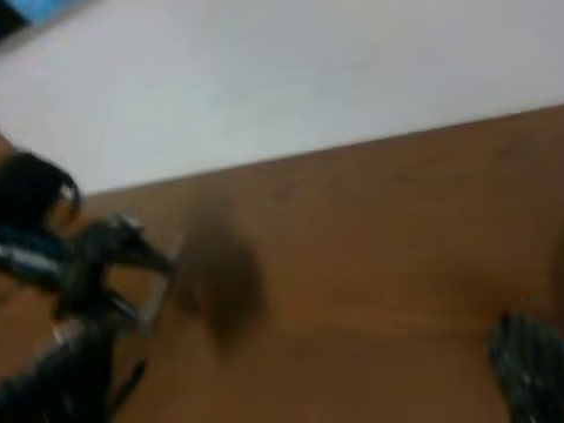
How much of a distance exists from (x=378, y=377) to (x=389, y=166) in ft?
1.04

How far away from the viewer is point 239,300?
1.707ft

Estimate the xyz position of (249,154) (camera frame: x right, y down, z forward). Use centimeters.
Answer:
(-6.4, -11.3, 76.1)

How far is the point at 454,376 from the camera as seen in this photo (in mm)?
340

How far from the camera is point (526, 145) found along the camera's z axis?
489mm

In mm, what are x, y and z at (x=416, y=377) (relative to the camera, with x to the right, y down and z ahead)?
(126, 156, 354)

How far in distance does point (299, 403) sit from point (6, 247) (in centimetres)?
33.0

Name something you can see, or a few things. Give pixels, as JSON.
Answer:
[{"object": "phone", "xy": [162, 294]}]

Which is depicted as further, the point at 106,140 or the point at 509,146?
the point at 106,140

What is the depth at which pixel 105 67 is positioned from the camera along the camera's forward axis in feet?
2.29

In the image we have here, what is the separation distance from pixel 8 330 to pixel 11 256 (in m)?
0.45

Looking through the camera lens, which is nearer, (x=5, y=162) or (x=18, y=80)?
(x=5, y=162)

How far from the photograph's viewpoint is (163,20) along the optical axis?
59.8 cm

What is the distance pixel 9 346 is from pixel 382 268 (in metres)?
0.66

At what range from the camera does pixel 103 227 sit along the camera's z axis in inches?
15.44

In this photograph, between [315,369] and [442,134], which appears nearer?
[315,369]

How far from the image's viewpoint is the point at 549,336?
2.90 inches

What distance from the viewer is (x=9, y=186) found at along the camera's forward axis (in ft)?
1.31
